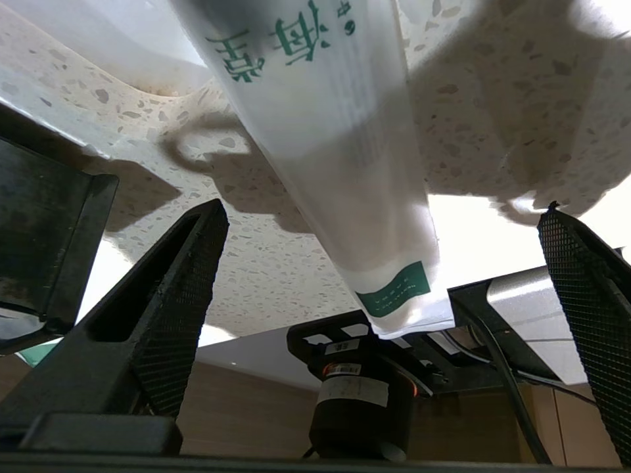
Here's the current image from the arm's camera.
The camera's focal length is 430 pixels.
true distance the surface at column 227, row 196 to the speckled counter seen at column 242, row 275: 61mm
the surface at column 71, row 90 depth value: 111mm
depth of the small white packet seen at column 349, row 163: 98mm
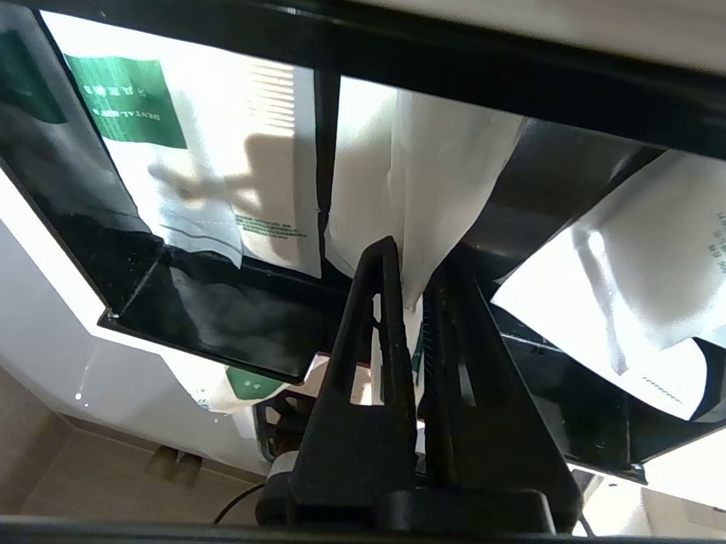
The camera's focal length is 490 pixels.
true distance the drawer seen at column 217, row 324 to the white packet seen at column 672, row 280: 151mm
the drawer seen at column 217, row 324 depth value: 191mm
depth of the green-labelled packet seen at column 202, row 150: 144mm
